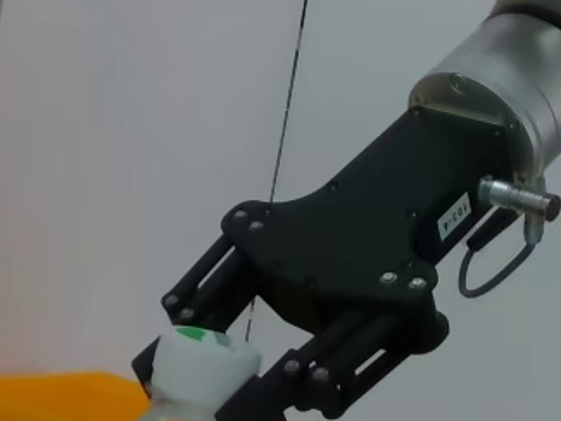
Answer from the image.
**depth from camera for the surface at (80, 97)
Tell me briefly.**
721 mm from the camera.

**Identify whichever of the surface at (494, 147) and the surface at (294, 87) lies farther from the camera. Tell me briefly.**
The surface at (294, 87), by depth.

**I'd like the distance from the camera to the surface at (114, 157). Answer in a sentence.**
I'd say 766 mm.

**distance camera the surface at (442, 42)
Answer in a sentence.**
It's roughly 964 mm from the lens.

